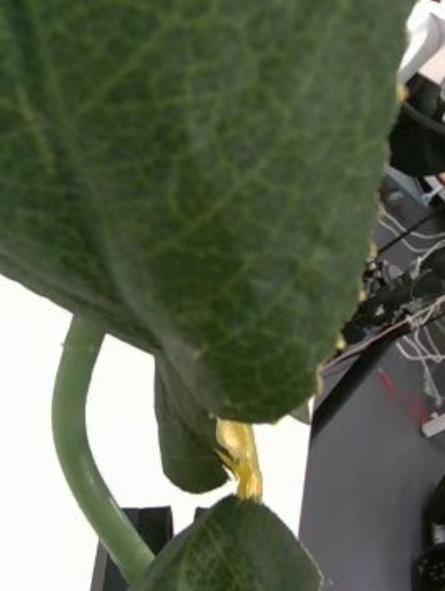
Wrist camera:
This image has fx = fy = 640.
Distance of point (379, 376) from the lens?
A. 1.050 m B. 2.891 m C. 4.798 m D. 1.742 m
B. 2.891 m
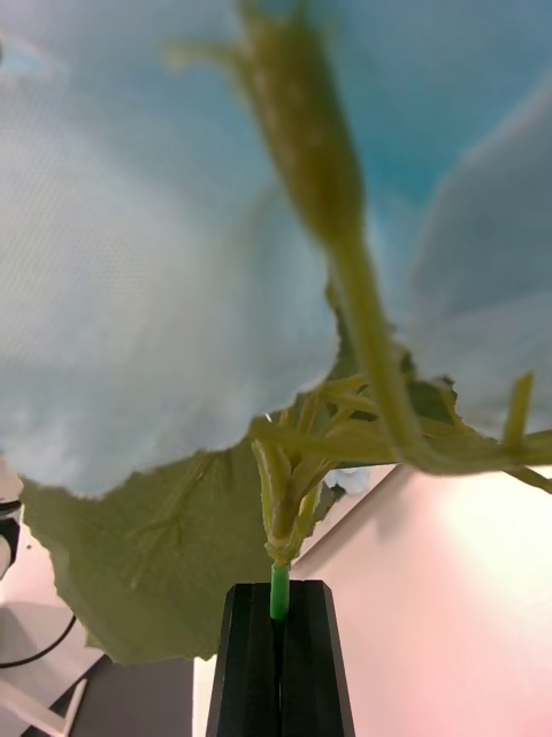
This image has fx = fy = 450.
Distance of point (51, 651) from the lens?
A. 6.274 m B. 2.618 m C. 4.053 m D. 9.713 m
B. 2.618 m
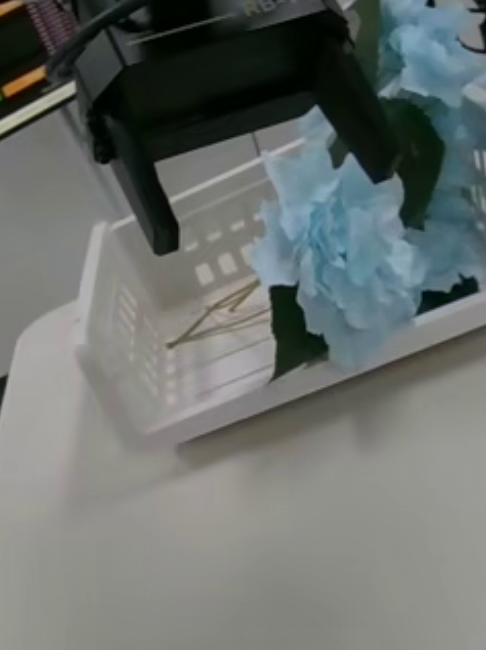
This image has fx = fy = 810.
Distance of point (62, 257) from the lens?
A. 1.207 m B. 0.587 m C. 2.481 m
C. 2.481 m
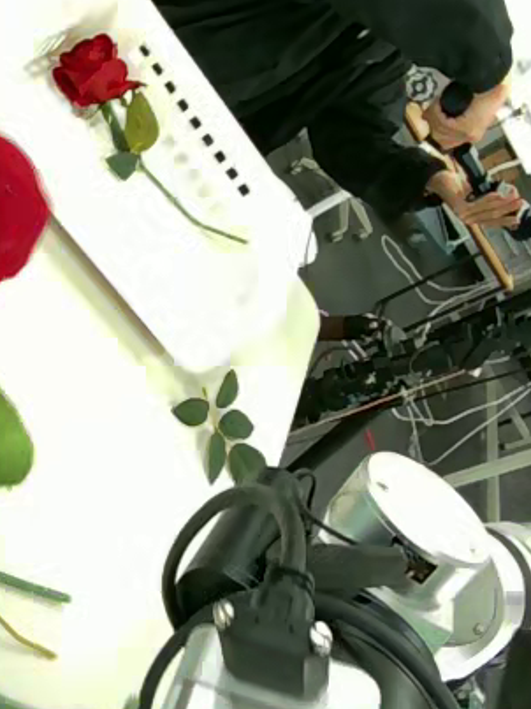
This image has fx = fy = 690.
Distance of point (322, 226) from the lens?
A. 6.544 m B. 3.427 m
B. 3.427 m
